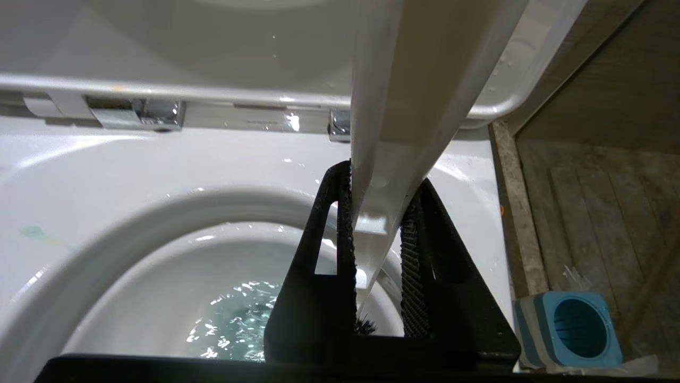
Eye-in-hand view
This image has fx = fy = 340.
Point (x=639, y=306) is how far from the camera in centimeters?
65.9 cm.

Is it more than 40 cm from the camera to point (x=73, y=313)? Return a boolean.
False

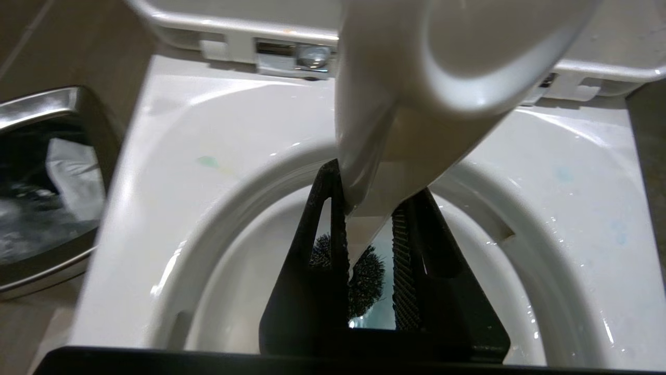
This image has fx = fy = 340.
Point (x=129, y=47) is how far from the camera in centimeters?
65.7 cm.

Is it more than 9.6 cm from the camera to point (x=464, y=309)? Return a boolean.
False

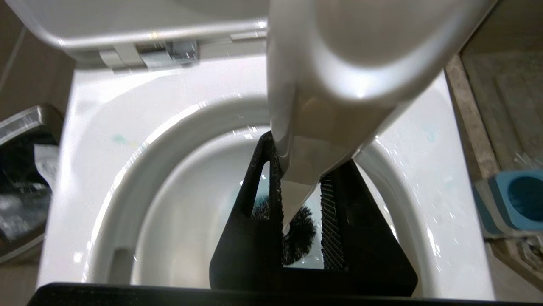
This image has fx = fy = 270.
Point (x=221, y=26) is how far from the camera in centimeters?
26.1 cm.

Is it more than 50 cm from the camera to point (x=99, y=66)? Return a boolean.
False

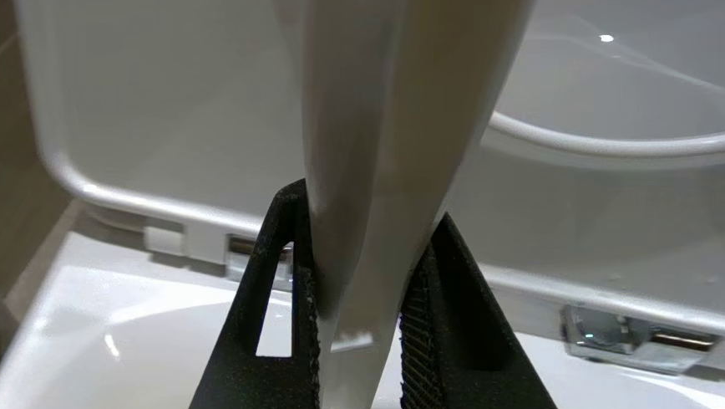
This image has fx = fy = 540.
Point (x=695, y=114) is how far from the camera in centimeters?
20.5 cm.

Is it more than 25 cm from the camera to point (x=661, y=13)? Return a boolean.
False

